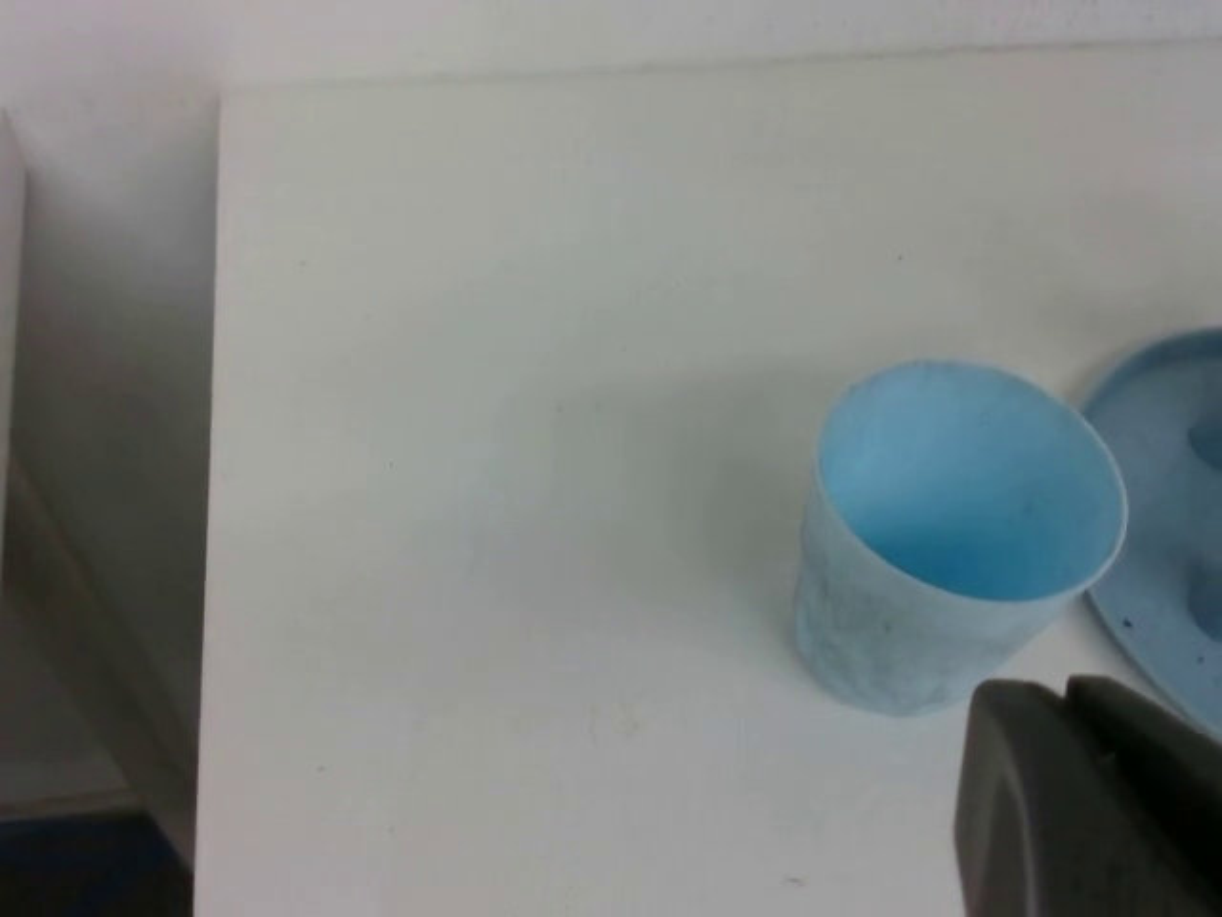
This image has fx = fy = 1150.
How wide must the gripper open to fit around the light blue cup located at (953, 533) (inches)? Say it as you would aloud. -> three inches
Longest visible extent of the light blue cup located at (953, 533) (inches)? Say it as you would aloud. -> four inches
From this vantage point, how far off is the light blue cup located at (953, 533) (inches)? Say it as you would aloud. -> fourteen inches
